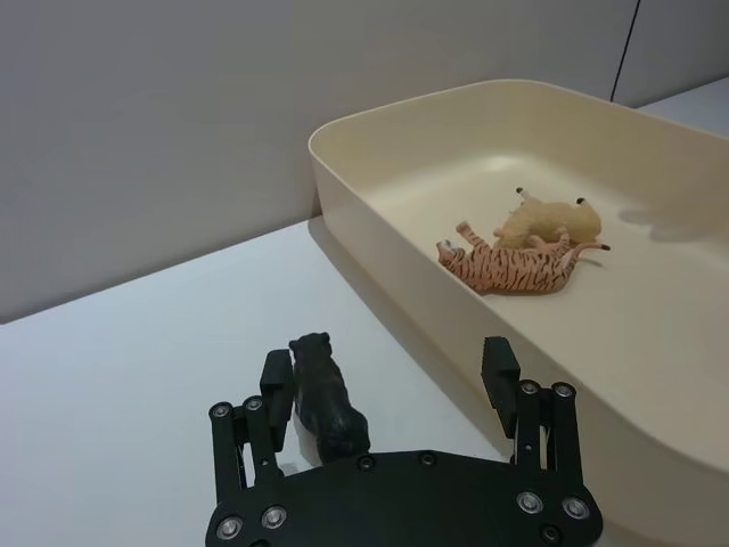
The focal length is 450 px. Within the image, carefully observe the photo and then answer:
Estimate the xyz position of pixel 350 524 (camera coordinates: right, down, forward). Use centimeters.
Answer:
(-0.4, 6.1, 10.5)

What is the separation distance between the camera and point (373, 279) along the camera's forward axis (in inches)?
13.00

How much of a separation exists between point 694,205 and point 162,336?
0.391 metres

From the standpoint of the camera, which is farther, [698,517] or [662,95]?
[662,95]

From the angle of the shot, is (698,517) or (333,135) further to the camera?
(333,135)

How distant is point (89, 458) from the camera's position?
22.5 centimetres

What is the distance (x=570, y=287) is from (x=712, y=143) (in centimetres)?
14.3

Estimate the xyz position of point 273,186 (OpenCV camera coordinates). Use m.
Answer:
(-0.075, -0.065, 0.366)

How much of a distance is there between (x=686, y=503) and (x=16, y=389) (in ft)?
1.070

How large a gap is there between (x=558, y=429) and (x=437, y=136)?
0.320 m

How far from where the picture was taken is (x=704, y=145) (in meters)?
0.316

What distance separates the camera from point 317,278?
0.334 m

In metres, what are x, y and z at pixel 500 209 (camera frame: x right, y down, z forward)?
(0.116, -0.050, 0.388)

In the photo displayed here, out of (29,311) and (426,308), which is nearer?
(426,308)

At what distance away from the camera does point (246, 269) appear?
0.343 meters

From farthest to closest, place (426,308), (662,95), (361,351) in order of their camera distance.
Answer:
(662,95) > (361,351) > (426,308)

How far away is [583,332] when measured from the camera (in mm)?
282

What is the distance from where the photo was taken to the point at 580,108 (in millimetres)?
383

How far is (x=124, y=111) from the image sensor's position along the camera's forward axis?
279mm

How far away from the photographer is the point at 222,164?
0.332 m

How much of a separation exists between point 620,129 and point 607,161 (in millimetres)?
27

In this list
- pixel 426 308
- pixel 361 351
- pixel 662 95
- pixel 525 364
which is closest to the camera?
pixel 525 364
